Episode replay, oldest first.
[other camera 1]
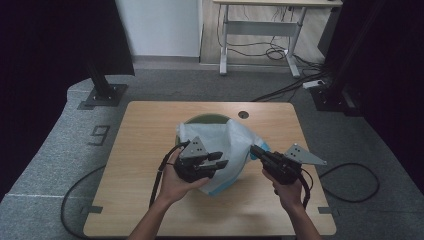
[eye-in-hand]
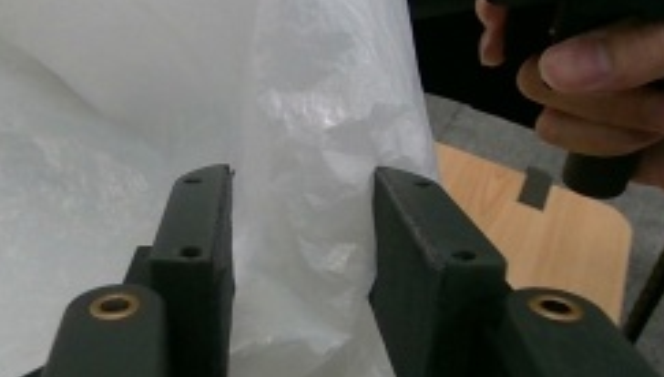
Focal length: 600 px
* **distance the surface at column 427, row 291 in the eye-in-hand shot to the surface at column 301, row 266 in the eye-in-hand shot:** 3 centimeters
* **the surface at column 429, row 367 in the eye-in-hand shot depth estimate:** 8 centimeters
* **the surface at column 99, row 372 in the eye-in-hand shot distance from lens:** 6 centimeters
